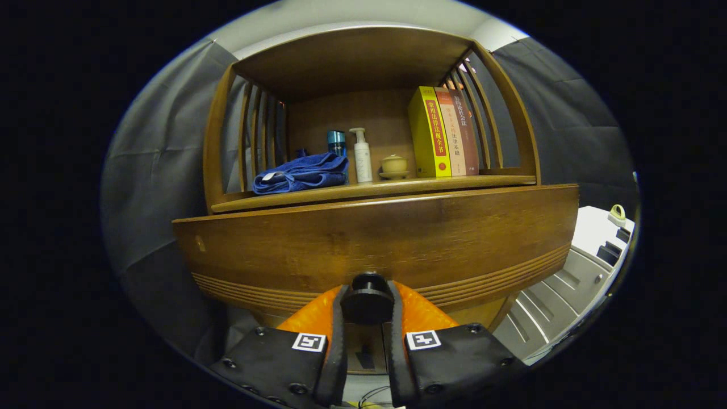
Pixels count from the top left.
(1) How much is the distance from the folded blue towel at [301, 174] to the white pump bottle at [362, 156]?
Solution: Best guess: 24.2 centimeters.
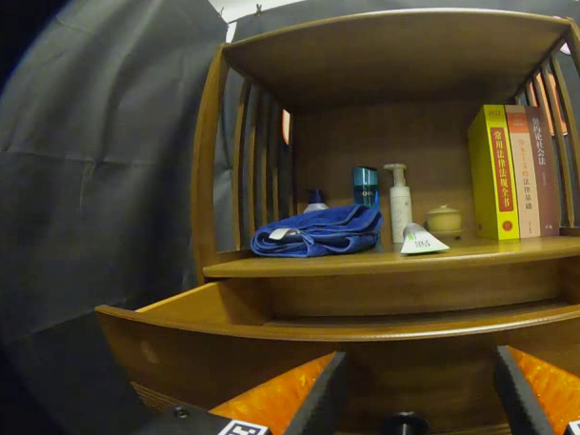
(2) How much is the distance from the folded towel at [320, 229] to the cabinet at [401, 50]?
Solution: Best guess: 37.9 centimeters.
